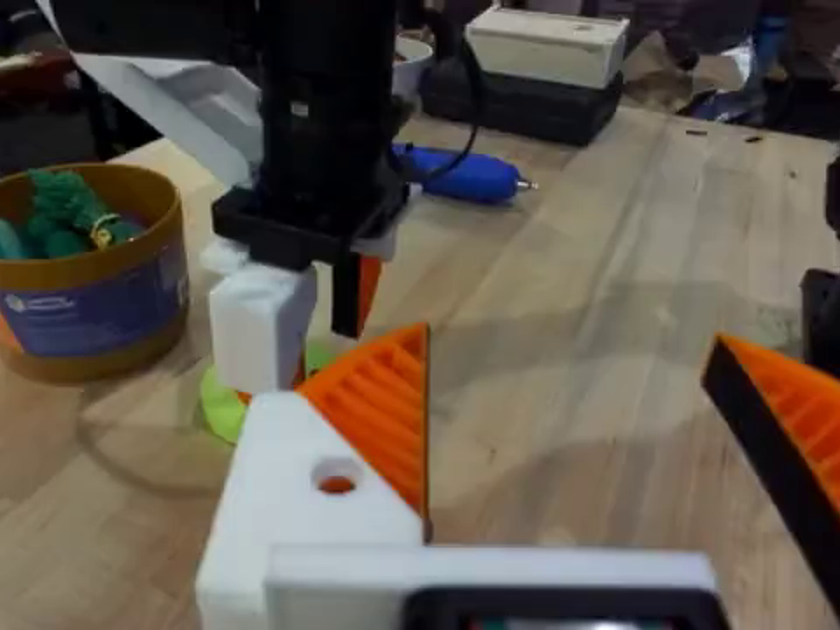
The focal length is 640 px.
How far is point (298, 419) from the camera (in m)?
0.149
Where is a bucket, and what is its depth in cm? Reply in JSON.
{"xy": [69, 272], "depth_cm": 35.7}
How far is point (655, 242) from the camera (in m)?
0.596
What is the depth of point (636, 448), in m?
0.385
